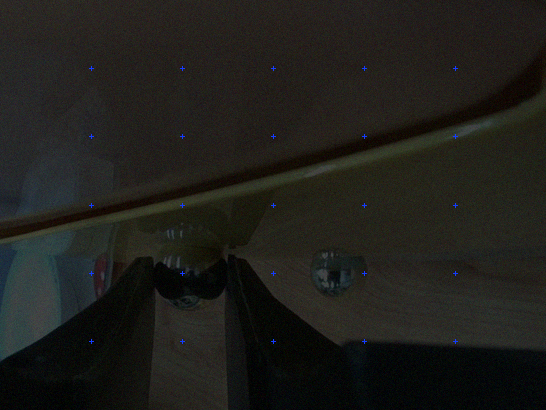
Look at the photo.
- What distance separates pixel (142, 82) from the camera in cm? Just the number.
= 6.5
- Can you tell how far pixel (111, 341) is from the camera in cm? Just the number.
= 8.1
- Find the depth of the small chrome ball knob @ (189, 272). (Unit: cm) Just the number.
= 13.6
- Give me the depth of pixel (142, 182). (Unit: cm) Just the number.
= 9.3
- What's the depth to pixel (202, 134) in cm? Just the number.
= 7.6
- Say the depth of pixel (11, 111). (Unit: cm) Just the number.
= 7.1
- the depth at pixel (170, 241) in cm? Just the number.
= 13.7
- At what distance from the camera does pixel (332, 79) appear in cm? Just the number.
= 6.4
